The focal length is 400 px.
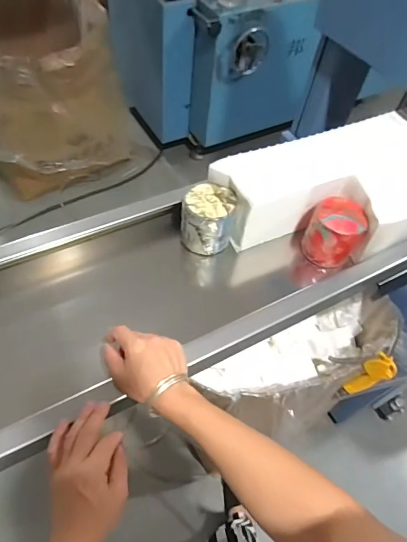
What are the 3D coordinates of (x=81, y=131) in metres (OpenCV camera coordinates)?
(-0.521, -0.594, 1.687)

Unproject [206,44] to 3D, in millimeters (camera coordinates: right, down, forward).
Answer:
(11, -899, 1586)

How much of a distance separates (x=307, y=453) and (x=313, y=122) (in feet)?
3.694

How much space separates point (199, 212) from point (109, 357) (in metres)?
0.265

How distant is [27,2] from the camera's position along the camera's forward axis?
169.9 cm

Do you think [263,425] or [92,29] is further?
[92,29]

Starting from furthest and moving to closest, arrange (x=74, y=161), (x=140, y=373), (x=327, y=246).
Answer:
1. (x=74, y=161)
2. (x=327, y=246)
3. (x=140, y=373)

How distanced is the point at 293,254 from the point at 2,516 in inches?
43.68

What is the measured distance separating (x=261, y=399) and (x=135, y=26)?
68.79 inches

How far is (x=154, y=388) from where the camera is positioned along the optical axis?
0.470 metres

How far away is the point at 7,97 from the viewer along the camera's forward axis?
1.475 metres

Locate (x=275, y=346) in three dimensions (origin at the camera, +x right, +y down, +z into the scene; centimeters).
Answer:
(17.6, 18.5, 98.1)

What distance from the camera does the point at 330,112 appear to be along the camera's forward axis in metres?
0.991

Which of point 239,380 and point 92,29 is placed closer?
point 239,380

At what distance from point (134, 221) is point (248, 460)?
440mm

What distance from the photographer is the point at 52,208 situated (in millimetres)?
1821

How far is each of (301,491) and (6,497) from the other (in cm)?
111.8

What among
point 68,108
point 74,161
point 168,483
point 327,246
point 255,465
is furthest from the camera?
point 74,161

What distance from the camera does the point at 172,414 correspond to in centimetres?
45.8

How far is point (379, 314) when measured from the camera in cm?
92.3

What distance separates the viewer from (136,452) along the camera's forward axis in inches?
49.66

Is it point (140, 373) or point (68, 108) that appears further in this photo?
point (68, 108)

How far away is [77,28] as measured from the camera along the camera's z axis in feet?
6.055
